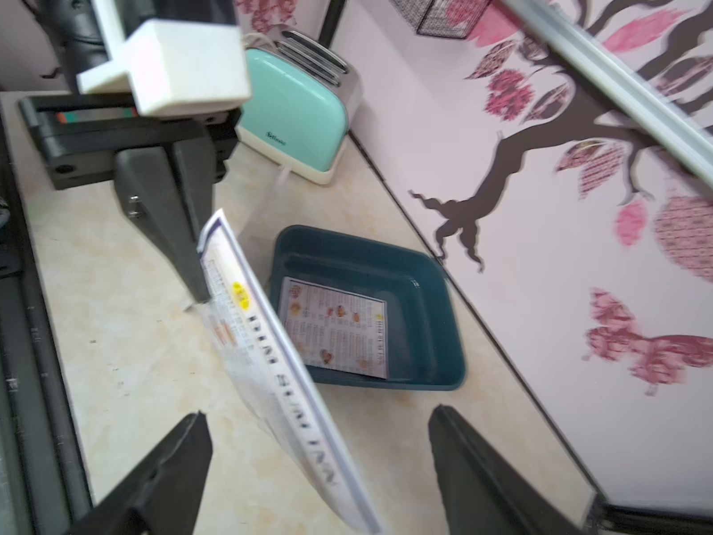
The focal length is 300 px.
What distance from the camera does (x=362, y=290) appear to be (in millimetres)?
613

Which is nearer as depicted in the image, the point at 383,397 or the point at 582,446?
the point at 383,397

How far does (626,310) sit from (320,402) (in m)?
0.649

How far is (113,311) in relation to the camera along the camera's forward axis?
399mm

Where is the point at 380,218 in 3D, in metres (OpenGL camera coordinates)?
(0.053, 0.113, -0.743)

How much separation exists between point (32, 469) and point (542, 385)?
34.43 inches

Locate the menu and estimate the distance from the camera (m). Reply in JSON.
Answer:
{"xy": [265, 357], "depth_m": 0.147}

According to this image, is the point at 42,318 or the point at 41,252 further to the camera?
the point at 41,252

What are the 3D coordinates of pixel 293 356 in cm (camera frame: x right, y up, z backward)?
(-3.0, -3.8, -13.8)

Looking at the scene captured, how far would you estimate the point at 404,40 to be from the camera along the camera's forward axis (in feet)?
2.265

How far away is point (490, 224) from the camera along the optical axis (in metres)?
0.694

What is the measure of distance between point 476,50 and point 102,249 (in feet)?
2.455

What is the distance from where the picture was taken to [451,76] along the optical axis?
25.45 inches

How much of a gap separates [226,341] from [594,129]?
0.629 m

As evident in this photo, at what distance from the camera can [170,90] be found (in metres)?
0.086

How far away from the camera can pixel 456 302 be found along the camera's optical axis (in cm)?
73.7

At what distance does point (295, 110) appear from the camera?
564 mm

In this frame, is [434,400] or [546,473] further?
[546,473]
